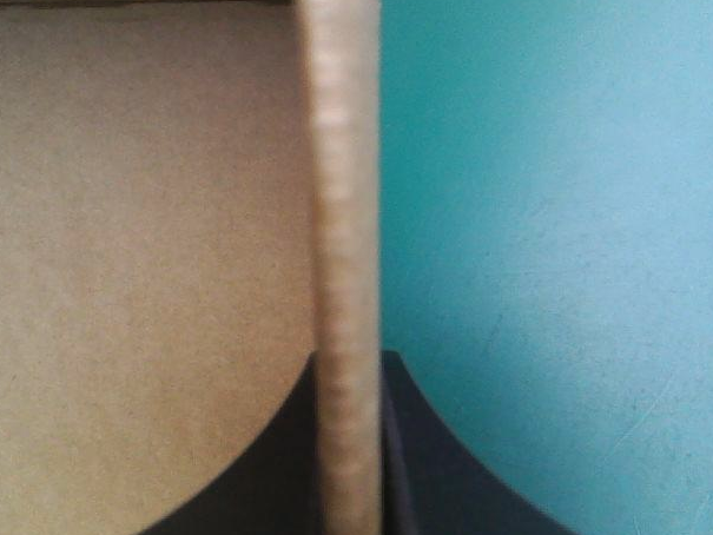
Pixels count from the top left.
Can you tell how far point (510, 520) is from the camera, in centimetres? 6.7
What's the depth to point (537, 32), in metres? 0.389
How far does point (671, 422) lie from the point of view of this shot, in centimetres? 30.4
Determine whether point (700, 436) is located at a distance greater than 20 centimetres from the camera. yes
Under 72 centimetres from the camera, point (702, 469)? yes
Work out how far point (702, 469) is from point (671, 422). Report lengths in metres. 0.025
